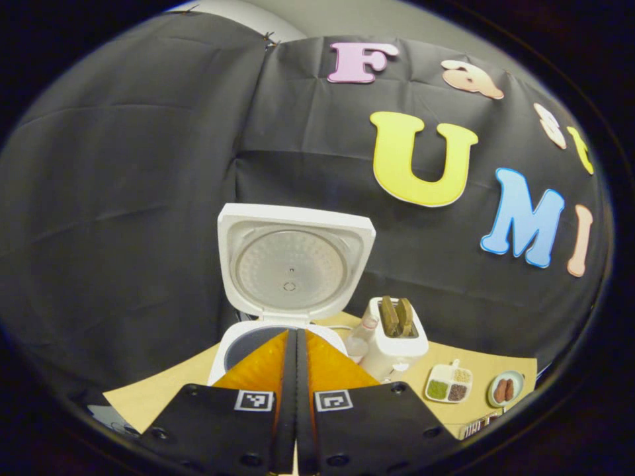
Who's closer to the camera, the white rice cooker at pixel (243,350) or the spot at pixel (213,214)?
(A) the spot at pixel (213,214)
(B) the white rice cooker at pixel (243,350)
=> B
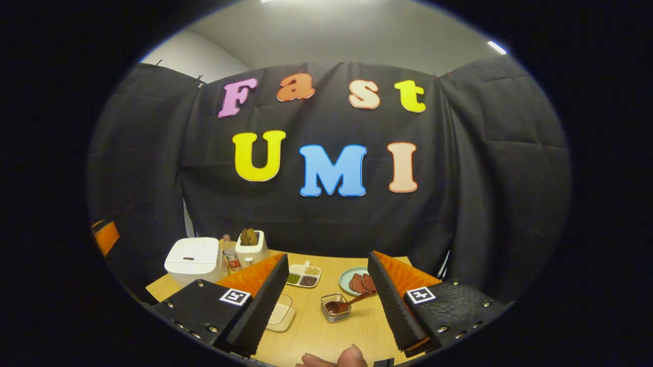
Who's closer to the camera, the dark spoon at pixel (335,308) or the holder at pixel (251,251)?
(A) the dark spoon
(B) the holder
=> A
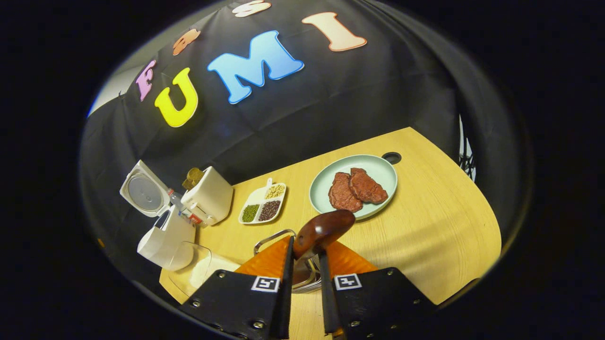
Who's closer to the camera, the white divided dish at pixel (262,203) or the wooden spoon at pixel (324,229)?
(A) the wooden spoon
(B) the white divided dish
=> A
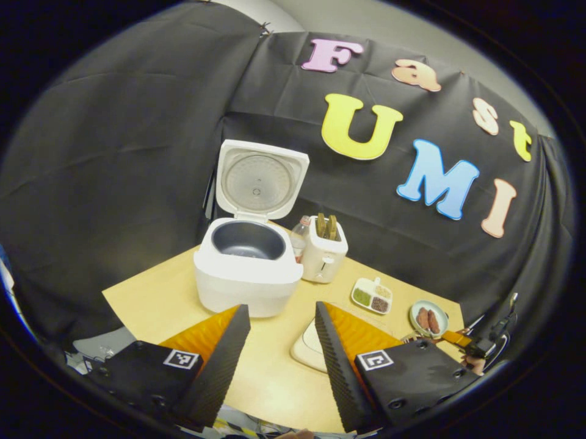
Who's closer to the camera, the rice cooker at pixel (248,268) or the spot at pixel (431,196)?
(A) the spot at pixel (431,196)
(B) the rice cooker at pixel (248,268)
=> B
